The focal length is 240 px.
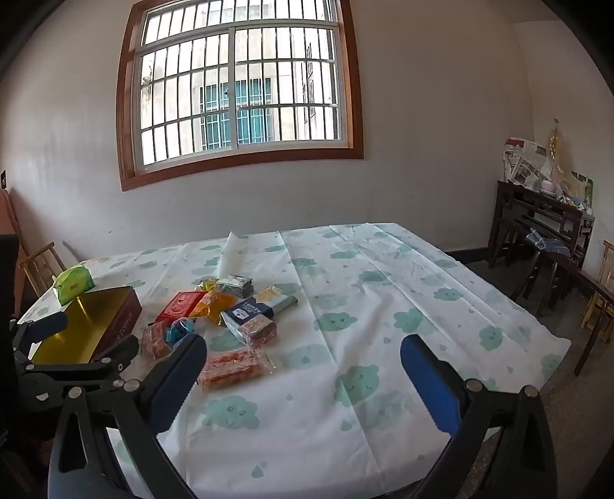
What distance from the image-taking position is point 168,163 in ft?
3.98

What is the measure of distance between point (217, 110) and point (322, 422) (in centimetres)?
168.3

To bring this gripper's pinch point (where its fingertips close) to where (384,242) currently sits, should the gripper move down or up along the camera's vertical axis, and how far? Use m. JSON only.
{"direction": "up", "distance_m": 0.103}

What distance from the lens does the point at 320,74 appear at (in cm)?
123.0

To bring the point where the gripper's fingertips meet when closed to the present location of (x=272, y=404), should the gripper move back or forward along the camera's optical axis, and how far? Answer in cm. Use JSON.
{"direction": "forward", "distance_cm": 9.5}

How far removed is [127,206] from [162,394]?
1.61 meters

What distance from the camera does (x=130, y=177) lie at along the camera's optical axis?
1.14m

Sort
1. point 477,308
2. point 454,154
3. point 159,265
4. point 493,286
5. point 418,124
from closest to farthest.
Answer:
point 477,308
point 493,286
point 159,265
point 418,124
point 454,154

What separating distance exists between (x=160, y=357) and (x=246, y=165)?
1208 millimetres

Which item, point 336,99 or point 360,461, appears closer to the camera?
point 360,461

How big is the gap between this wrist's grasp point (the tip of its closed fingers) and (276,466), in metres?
0.15

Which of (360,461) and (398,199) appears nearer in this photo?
(360,461)

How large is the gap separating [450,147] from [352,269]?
158.8 centimetres

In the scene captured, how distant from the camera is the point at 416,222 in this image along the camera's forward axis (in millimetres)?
1560

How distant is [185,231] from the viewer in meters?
1.33

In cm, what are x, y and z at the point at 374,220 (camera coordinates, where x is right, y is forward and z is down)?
(48.3, 150.6, -30.1)

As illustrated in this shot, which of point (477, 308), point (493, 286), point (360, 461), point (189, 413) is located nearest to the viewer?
point (360, 461)

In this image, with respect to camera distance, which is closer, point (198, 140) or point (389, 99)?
point (389, 99)

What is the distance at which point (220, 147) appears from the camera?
1.35m

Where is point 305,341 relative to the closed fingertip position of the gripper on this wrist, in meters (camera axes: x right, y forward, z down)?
(0.003, 0.189, 0.069)

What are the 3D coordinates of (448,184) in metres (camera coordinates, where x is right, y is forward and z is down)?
(1.118, 1.474, -0.617)

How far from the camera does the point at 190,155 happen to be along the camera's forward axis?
1.28 m

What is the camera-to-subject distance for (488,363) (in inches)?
9.02

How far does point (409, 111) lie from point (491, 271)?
62.21 inches

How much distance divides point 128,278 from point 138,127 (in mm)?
1346

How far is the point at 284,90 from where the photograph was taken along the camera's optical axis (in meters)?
1.26

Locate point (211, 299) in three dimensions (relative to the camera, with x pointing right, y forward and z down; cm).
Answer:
(-14.8, 36.2, 5.5)
